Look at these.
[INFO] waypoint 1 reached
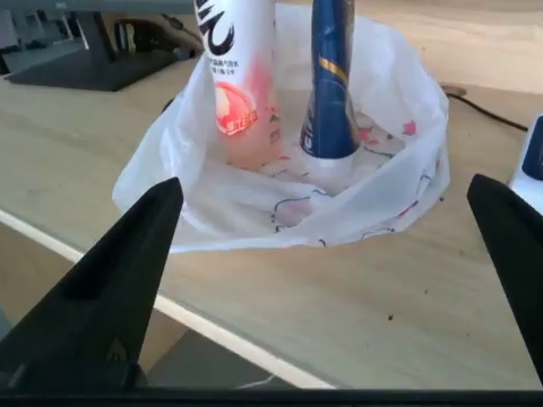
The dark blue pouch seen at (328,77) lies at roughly 28.7 cm from the camera.
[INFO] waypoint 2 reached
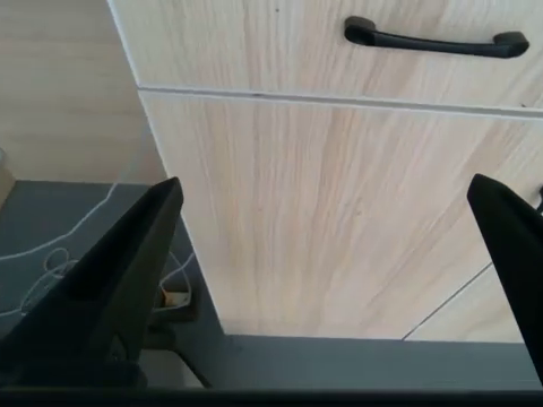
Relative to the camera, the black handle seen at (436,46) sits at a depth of 26.5 cm.
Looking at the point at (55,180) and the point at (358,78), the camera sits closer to the point at (358,78).
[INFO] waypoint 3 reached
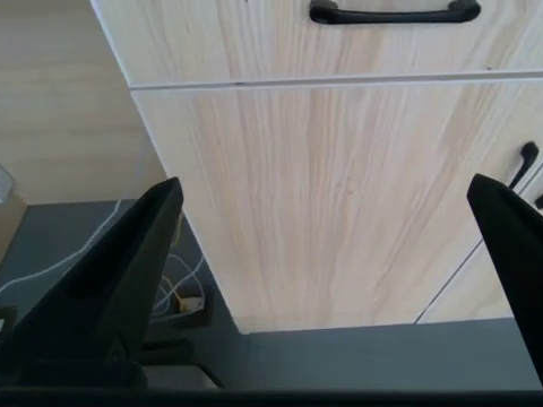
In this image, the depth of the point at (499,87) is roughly 36.1 cm.
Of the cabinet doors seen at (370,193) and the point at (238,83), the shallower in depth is the point at (238,83).
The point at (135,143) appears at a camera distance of 109.1 cm.
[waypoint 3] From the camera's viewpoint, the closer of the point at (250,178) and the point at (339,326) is the point at (250,178).
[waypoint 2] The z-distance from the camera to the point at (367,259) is 63.4 cm.
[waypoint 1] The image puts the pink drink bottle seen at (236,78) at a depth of 33.2 cm.
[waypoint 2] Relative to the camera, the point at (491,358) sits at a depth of 90.9 cm.
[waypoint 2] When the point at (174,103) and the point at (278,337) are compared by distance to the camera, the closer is the point at (174,103).
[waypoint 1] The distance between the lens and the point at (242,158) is 37.6 cm.
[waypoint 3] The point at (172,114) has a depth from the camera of 35.8 cm.
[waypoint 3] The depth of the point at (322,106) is 36.1 cm.
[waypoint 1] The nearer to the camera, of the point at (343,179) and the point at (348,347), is the point at (348,347).
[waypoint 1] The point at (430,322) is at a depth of 22.7 cm.
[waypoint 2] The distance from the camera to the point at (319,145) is 37.3 cm.
